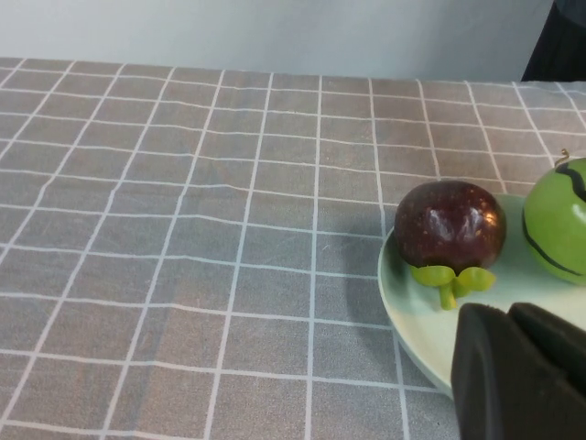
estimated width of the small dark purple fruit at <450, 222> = 6.2 centimetres
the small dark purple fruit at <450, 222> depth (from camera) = 31.0 centimetres
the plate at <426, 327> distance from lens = 31.8 centimetres
